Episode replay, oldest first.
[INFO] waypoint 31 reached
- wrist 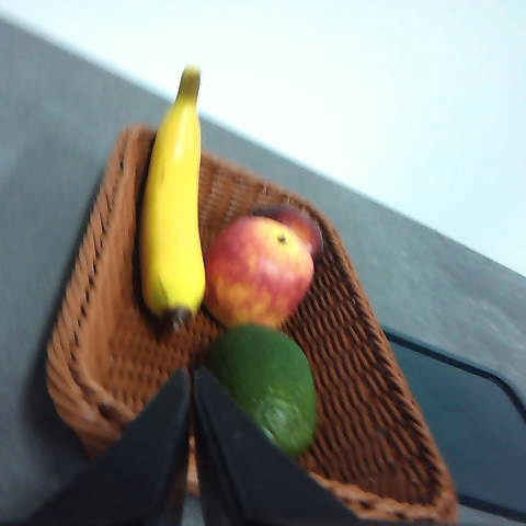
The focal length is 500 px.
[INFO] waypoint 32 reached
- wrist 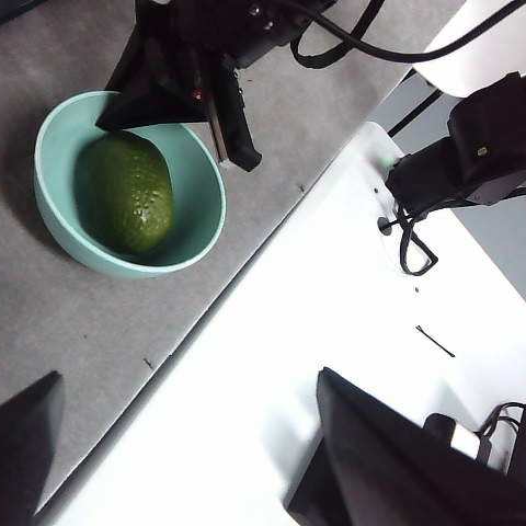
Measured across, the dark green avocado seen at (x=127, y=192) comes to 5.2 centimetres.
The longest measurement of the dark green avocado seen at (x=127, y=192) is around 7.8 centimetres.
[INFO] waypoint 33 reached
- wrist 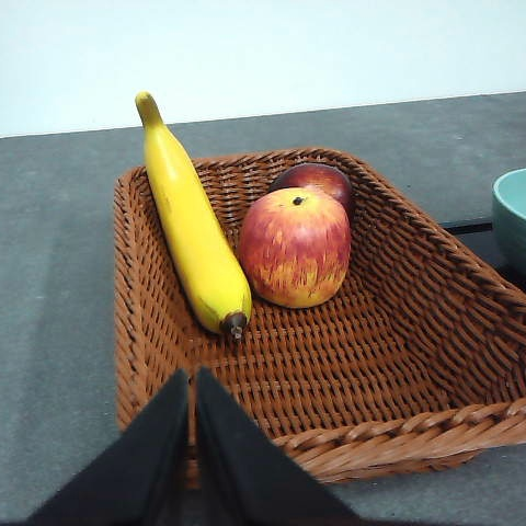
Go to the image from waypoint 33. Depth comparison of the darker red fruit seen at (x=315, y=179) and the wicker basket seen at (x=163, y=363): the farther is the darker red fruit.
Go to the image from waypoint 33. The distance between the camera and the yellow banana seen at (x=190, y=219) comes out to 33.4 centimetres.
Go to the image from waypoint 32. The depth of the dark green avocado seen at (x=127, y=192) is 29.4 centimetres.
